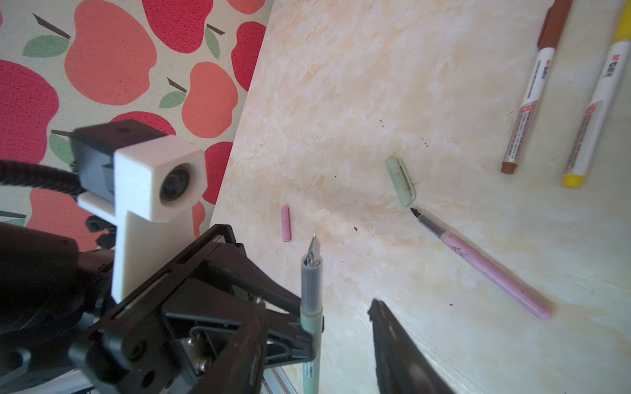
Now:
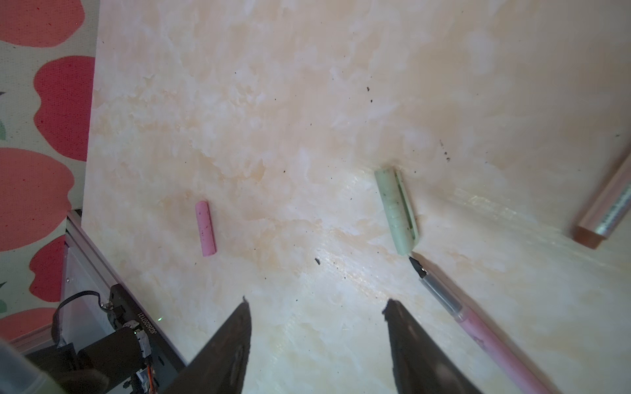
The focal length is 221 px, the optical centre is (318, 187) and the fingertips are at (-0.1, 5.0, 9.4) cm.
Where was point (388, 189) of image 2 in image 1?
[392, 167]
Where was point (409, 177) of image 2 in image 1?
[406, 161]
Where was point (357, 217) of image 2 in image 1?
[378, 193]
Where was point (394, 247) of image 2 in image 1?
[400, 204]
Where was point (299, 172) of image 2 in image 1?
[344, 175]
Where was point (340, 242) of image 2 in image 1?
[369, 212]
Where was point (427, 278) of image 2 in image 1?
[421, 217]
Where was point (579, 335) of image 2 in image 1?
[525, 235]
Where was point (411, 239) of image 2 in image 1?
[410, 196]
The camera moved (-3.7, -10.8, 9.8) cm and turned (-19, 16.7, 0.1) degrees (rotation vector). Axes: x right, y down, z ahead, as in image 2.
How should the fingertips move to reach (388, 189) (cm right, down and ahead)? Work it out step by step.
Match in image 1: (392, 167)
Lens distortion: small
Without the rotation = (392, 167) rotated by (19, -16.7, -0.1) degrees = (328, 91)
Shift in y = 91 − 189 = -98 px
Pixels from centre = 91 − 187 = -96 px
Depth = (focal length × move down − pixels from centre × move ahead) ÷ shift = (221 × (-10.8) − (-96) × 9.8) ÷ (-98) = (-2386.8 − (-940.8)) ÷ (-98) = -1446 ÷ (-98) = 14.8 cm
Right of the camera = (x − centre x) × depth ÷ focal length = (388 − 318) × 14.8 ÷ 221 = 4.7 cm
Down from the camera = (y − centre y) × depth ÷ focal length = (189 − 187) × 14.8 ÷ 221 = 0.1 cm
Offset = (right, down, depth) − fingertips = (4.7, 0.1, 14.8) − (-0.1, 5.0, 9.4) = (4.8, -4.9, 5.4) cm
Between the fingers? no
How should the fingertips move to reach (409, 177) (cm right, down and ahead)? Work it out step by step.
Match in image 1: (406, 161)
Lens distortion: small
Without the rotation = (406, 161) rotated by (19, -16.7, -0.1) degrees = (342, 85)
Shift in y = 85 − 177 = -92 px
Pixels from centre = 85 − 187 = -102 px
Depth = (focal length × move down − pixels from centre × move ahead) ÷ shift = (221 × (-10.8) − (-102) × 9.8) ÷ (-92) = (-2386.8 − (-999.6)) ÷ (-92) = -1387.2 ÷ (-92) = 15.1 cm
Right of the camera = (x − centre x) × depth ÷ focal length = (409 − 318) × 15.1 ÷ 221 = 6.2 cm
Down from the camera = (y − centre y) × depth ÷ focal length = (177 − 187) × 15.1 ÷ 221 = -0.7 cm
Offset = (right, down, depth) − fingertips = (6.2, -0.7, 15.1) − (-0.1, 5.0, 9.4) = (6.3, -5.7, 5.7) cm
Between the fingers? no
